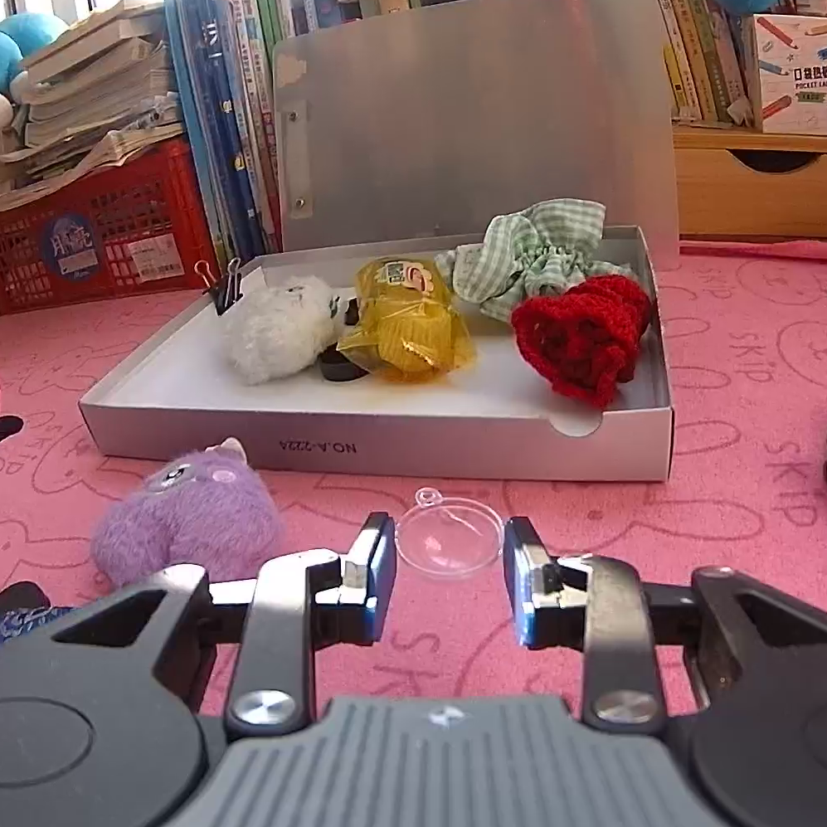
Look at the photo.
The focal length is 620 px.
Moving the white plush located at [277, 330] horizontally to reach the green checked cloth located at [535, 251]: right or left?
Answer: right
Keeping the camera still, which direction would the red crochet heart located at [581, 338] have to move to be centred left-to-right in the image? Answer left or right.
Answer: left
Is the red crochet heart located at [581, 338] more than 100 mm wide? (yes/no)
Answer: no
The green checked cloth located at [535, 251] is staying where it is; to get the grey box located at [488, 420] there, must it go farther from the camera or closer to it?
Answer: farther
Left or right: which way does the grey box located at [488, 420] travel to reach the white plush located at [277, 330] in this shot?
Answer: left
With the grey box located at [488, 420] as the fixed target, is the green checked cloth located at [535, 251] moved down or up in the image?
Answer: down
